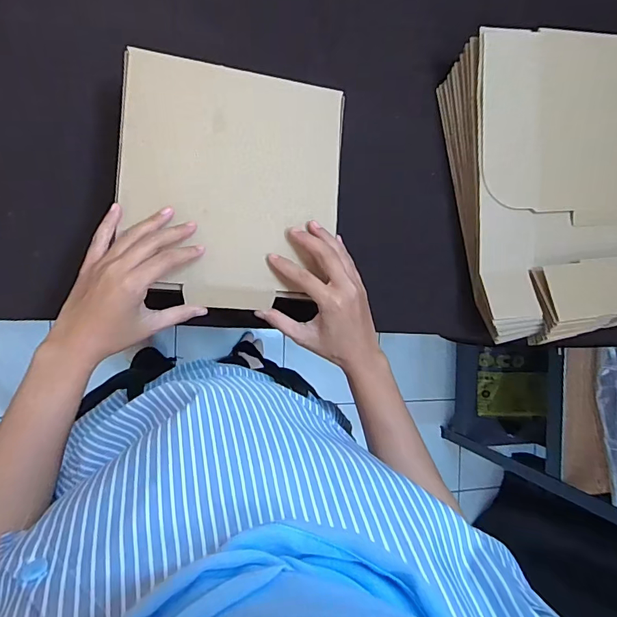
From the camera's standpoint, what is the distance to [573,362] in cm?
98.6

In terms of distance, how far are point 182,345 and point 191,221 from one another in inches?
34.16

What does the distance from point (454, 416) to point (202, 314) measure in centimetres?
120.2

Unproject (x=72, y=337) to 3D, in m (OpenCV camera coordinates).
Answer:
(-0.183, 0.022, 0.345)

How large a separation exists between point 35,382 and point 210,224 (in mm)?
192

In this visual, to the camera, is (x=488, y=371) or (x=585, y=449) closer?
(x=585, y=449)

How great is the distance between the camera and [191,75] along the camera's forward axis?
1.359ft

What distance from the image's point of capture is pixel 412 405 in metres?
1.471

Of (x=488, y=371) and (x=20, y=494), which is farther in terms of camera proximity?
(x=488, y=371)

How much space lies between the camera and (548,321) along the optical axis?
542mm

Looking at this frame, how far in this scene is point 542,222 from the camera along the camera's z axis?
0.548 meters

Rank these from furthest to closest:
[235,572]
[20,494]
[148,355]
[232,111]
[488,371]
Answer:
[488,371]
[148,355]
[232,111]
[20,494]
[235,572]

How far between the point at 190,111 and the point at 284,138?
0.090 meters

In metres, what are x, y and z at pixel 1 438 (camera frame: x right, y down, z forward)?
(-0.224, 0.095, 0.325)

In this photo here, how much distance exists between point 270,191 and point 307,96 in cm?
10.3

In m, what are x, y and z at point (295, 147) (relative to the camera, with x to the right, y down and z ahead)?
(-0.012, -0.158, 0.437)

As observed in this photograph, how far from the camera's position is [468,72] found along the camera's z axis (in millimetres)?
525

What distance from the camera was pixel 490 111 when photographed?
513 millimetres

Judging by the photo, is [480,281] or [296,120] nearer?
[296,120]

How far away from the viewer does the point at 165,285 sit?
1.294 ft

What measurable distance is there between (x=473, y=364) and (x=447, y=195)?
907 mm

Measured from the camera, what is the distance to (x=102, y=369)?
3.609 feet

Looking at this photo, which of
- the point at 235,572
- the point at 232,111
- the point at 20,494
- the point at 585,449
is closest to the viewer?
the point at 235,572
